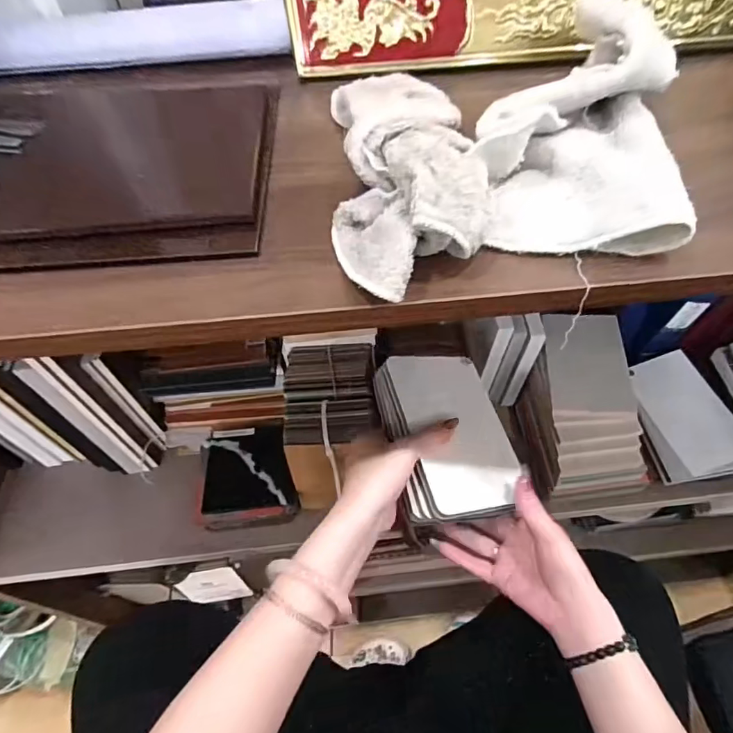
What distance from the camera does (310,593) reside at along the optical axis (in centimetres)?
33.0

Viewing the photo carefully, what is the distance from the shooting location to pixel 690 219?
240 millimetres

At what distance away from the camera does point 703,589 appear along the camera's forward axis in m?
0.943

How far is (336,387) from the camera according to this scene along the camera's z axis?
0.522m

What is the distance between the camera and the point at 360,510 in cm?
36.0

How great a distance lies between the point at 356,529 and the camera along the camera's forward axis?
1.160 feet

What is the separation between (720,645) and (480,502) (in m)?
0.526

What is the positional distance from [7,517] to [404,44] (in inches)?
25.91

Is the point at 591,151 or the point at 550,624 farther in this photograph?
the point at 550,624

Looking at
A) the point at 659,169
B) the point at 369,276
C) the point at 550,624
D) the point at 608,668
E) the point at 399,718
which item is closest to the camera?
the point at 369,276

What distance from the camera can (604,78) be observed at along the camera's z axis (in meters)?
0.281

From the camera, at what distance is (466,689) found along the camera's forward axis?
1.564 ft

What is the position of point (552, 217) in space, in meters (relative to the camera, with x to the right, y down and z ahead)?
(0.104, -0.081, 0.271)

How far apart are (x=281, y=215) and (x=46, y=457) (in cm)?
49.2

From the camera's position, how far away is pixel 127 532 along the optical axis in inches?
28.69

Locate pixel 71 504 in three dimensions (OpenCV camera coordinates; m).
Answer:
(-0.378, 0.186, 0.676)

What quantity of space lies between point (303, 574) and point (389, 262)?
220mm

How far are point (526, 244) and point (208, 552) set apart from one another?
0.706m

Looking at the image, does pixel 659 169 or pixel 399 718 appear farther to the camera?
pixel 399 718

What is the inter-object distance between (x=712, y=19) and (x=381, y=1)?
0.252m

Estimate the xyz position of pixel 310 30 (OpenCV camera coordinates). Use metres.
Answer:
(-0.037, -0.245, 0.392)

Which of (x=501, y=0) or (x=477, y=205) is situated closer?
(x=477, y=205)

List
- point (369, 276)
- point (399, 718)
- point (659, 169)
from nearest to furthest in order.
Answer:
point (369, 276) → point (659, 169) → point (399, 718)
